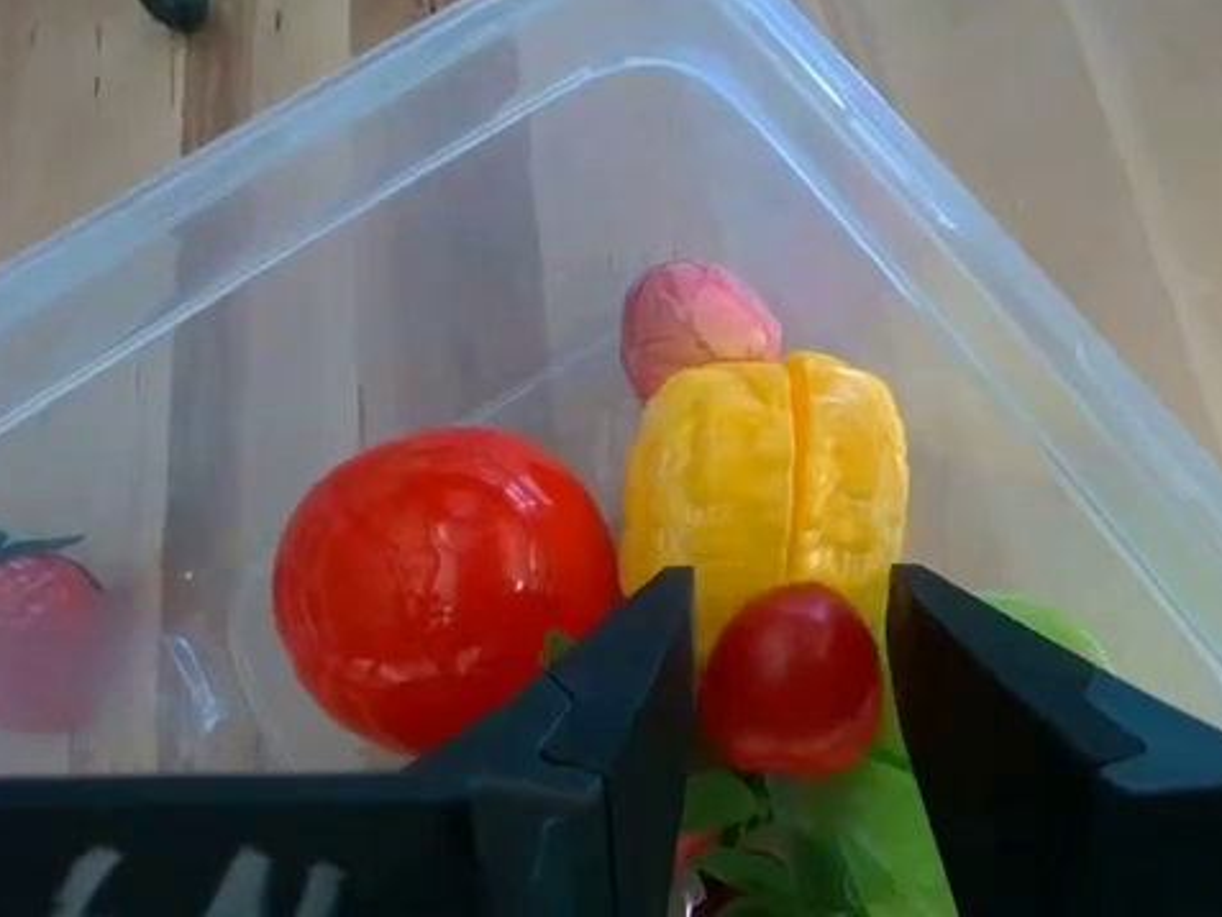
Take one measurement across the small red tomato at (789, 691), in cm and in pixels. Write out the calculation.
True span ≈ 2.2 cm
Endpoints: (789, 585), (789, 774)
Span in pixels = 774 − 585 = 189 px
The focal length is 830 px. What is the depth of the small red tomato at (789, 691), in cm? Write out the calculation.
Distance from the camera = focal length × true span ÷ span in pixels = 830 × 2.2 ÷ 189 = 9.7 cm
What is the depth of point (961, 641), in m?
0.081
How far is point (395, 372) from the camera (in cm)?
18.5
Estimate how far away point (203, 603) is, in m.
0.172
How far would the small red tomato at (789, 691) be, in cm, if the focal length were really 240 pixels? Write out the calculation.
Distance from the camera = focal length × true span ÷ span in pixels = 240 × 2.2 ÷ 189 = 2.8 cm
